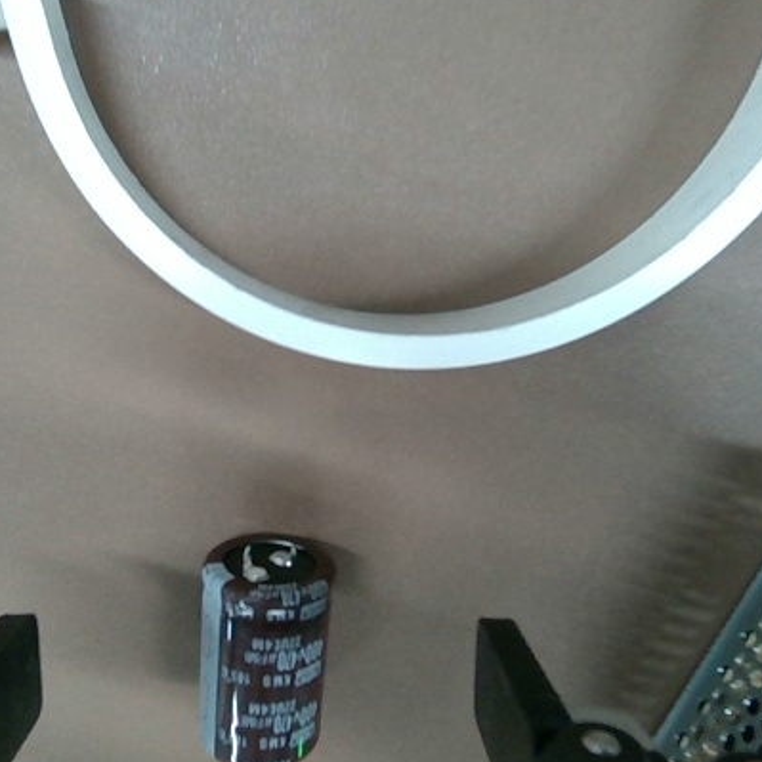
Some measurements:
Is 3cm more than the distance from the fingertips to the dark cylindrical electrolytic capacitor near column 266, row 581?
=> Yes.
